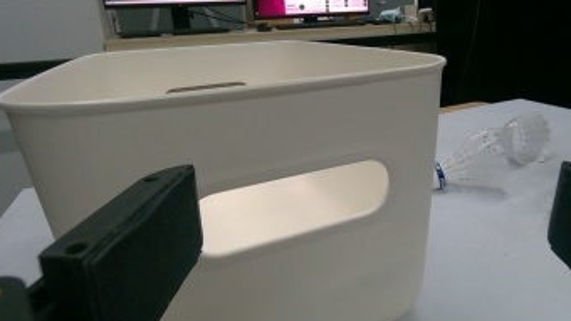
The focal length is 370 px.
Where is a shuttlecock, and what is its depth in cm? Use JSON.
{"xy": [524, 133], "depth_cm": 42.5}
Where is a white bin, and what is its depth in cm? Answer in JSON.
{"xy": [304, 140], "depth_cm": 13.9}
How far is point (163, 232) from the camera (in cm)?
7.3
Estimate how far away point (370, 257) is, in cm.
17.7
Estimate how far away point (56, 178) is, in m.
0.113
